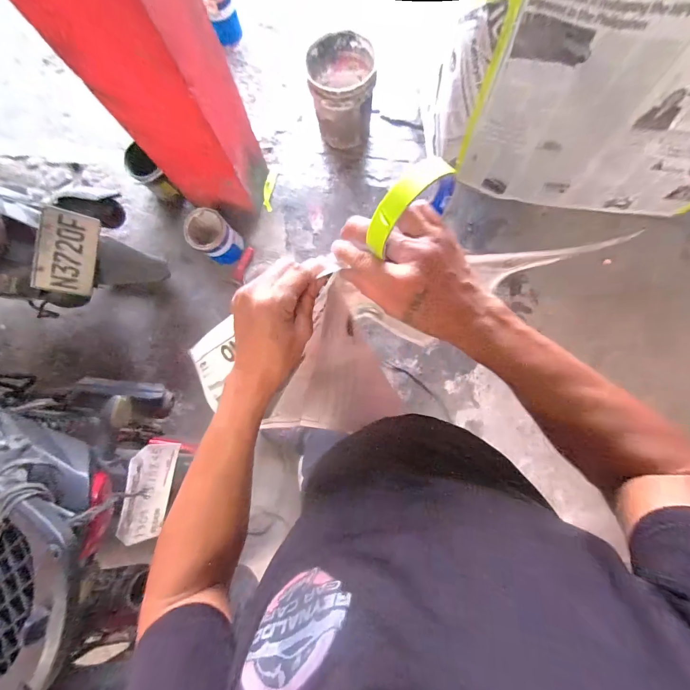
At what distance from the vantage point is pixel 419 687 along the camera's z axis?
0.164 meters

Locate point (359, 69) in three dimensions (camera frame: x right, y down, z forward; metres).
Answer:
(0.062, -1.151, 1.388)

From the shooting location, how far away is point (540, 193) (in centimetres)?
92.6

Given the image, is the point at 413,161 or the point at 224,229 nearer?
the point at 224,229

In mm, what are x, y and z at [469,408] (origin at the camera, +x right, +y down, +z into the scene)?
(514, 261, 1372)

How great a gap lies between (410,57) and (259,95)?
70.2 cm

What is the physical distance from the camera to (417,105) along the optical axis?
1.496 meters

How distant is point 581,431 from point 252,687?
33.0 centimetres

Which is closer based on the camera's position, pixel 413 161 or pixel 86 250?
pixel 86 250

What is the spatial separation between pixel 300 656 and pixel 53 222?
113.7 cm

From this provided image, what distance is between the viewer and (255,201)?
4.577ft

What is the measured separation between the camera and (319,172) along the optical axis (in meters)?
1.482

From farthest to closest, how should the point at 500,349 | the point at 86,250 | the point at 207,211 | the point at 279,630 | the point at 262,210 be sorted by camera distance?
the point at 262,210, the point at 207,211, the point at 86,250, the point at 500,349, the point at 279,630

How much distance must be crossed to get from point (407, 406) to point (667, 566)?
1167 mm

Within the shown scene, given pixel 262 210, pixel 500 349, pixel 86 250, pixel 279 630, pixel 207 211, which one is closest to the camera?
pixel 279 630

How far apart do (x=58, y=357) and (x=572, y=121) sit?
5.878 feet

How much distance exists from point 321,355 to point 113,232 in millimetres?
1388

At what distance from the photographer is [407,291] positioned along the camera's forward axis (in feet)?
0.901

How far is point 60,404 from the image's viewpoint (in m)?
1.033

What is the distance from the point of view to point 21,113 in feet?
4.747

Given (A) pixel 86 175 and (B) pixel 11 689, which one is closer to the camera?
(B) pixel 11 689

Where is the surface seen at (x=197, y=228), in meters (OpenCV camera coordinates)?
(-0.562, -0.443, 1.266)

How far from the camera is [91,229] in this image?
0.966 metres
